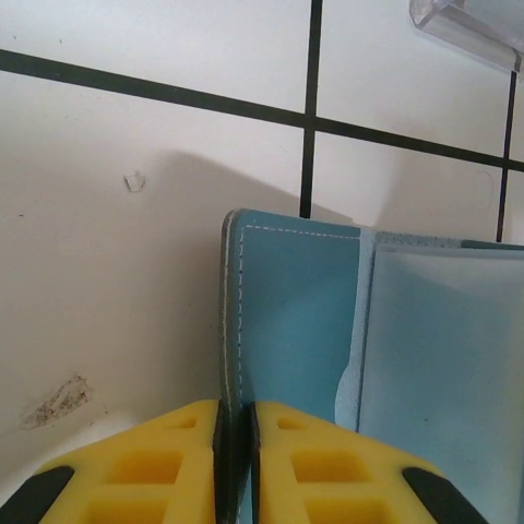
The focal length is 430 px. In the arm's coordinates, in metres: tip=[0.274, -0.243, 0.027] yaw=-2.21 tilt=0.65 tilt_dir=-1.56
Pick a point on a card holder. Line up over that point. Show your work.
Card holder: at (287, 316)
Where the gripper would land: (238, 421)
Offset right in the image ≈ 0.015 m
Offset up in the image ≈ 0.021 m
Image right, in the arm's axes = (cos(yaw), sin(yaw)) = (cos(-2.21), sin(-2.21)) = (-0.597, -0.803)
Image up, in the arm's axes = (-sin(yaw), cos(yaw)) = (0.803, -0.597)
Move = offset right × image right + offset up × image up = 0.015 × (-0.597, -0.803) + 0.021 × (0.803, -0.597) = (0.008, -0.025) m
Goal = tip + move = (0.274, -0.243) + (0.008, -0.025) = (0.282, -0.268) m
Length of the move = √(0.008² + (-0.025)²) = 0.026 m
Lined up before the move (within 0.02 m)? 0.026 ≥ 0.02, so no
